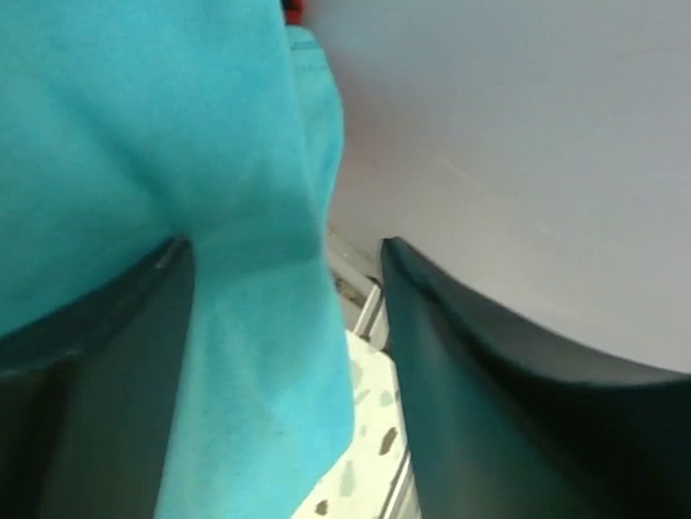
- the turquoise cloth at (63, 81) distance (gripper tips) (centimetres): 6.8
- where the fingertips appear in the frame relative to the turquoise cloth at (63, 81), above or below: below
